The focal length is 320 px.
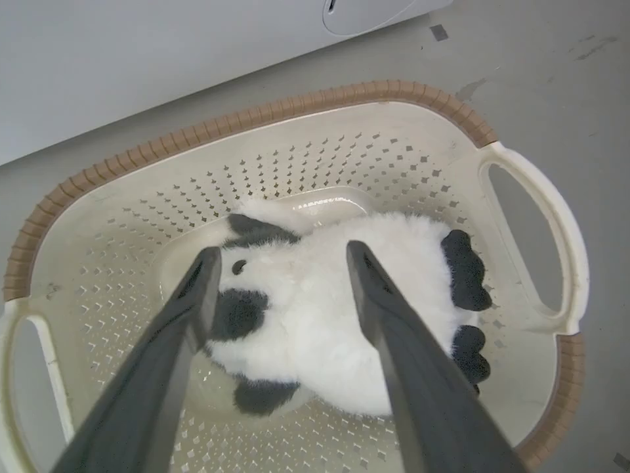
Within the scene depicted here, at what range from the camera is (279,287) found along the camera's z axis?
8.75 inches

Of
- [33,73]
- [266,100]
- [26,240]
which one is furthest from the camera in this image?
[266,100]

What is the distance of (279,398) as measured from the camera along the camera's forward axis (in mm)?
276

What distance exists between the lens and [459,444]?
0.164ft

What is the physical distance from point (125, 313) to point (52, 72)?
18.6cm

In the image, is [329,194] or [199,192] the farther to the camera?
[329,194]

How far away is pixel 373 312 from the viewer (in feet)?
0.25

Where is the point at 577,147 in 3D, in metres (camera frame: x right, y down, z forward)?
(0.304, -0.104, 0.391)

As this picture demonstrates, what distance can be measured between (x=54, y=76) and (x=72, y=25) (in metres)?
0.05

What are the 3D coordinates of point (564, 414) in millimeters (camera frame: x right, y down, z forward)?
(134, 96, 182)

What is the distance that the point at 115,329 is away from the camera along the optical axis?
0.726 ft

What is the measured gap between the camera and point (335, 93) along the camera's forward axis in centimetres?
19.1

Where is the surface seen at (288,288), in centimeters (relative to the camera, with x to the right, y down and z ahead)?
(-1.9, 3.6, 22.2)

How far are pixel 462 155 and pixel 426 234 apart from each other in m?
0.06

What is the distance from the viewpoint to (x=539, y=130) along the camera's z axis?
387 millimetres

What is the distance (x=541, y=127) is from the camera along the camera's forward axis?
1.273 ft

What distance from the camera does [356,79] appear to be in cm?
36.2

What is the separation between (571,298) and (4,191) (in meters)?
0.48

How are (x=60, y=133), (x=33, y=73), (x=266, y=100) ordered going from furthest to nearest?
(x=266, y=100), (x=60, y=133), (x=33, y=73)

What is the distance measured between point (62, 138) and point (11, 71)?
0.339ft

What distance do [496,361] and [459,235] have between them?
87 millimetres

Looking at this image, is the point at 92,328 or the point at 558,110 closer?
the point at 92,328

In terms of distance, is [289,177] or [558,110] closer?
[289,177]
